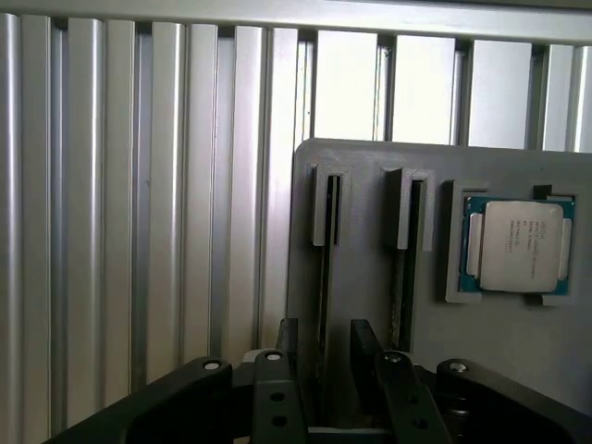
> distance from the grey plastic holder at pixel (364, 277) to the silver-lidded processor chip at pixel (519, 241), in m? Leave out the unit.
0.073
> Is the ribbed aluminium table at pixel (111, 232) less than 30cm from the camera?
yes
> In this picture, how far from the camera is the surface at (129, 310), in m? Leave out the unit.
0.182
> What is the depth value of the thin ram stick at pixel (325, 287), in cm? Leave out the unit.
17.5
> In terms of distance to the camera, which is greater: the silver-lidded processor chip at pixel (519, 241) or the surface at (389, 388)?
silver-lidded processor chip at pixel (519, 241)
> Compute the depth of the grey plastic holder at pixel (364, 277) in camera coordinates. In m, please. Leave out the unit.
0.180
